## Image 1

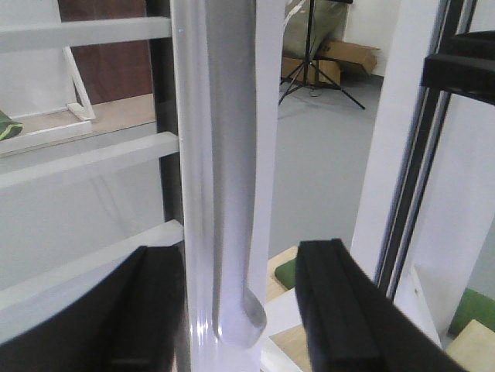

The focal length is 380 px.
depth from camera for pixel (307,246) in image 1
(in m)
0.106 m.
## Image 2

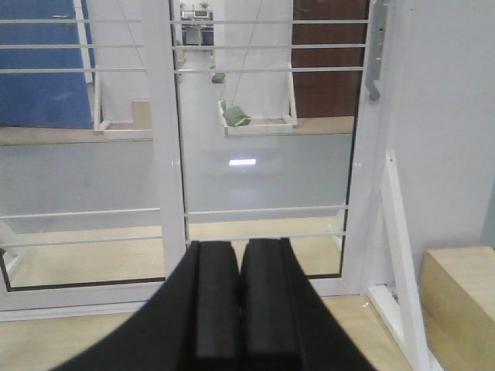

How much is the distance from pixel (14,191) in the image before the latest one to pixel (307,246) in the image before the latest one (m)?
0.172 m.
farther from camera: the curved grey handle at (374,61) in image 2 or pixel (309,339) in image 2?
The curved grey handle at (374,61) in image 2.
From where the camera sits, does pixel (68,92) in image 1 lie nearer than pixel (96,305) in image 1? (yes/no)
No.
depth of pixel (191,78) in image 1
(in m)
0.237 m.
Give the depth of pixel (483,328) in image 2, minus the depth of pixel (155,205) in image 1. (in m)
0.865 m.
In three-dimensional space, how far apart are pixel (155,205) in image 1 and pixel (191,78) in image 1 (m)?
0.091 m.
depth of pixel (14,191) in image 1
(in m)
0.207 m.
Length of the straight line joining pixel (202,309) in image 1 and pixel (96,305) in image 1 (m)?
0.254 m.
